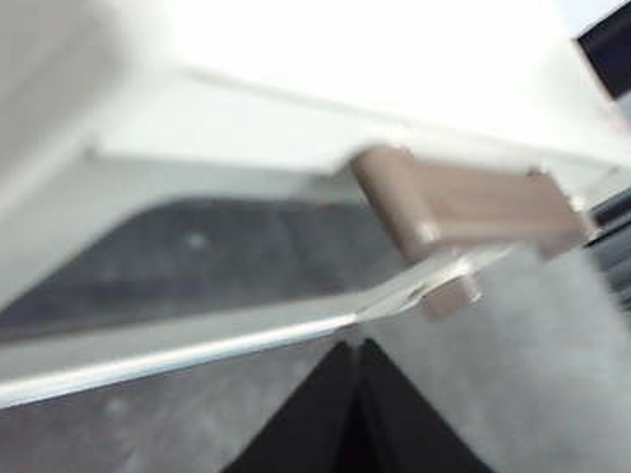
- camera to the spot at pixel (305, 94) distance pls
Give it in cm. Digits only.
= 15.5
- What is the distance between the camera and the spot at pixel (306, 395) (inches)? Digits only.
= 4.0
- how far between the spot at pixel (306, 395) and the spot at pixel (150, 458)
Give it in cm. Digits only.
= 26.4
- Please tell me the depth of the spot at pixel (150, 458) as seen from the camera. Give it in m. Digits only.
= 0.348
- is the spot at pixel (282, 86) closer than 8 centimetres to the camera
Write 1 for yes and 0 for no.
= 0
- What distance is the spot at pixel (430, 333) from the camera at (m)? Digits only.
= 0.592
